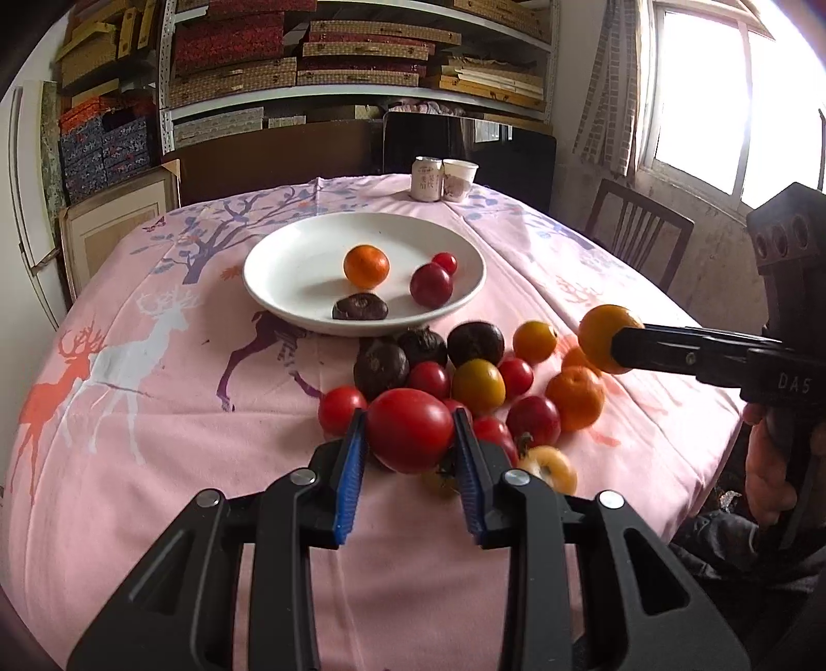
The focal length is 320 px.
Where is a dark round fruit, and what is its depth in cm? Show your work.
Location: (471, 338)
Opposite edges: (447, 345), (504, 342)
Size in pixels = √((504 - 447)² + (345 - 342)²) = 57 px
Physical size ≈ 4.3 cm
Depth = focal length × physical size / size in pixels = 320 × 4.3 / 57 = 24.1 cm
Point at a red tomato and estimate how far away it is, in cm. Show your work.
Location: (408, 422)
Opposite edges: (366, 430), (453, 430)
Size in pixels = 453 - 366 = 87 px
Physical size ≈ 3.0 cm
Depth = focal length × physical size / size in pixels = 320 × 3.0 / 87 = 11.0 cm
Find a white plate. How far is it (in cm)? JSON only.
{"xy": [294, 273], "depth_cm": 33.8}
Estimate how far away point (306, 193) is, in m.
0.61
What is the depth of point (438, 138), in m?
1.18
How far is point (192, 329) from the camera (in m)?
0.27
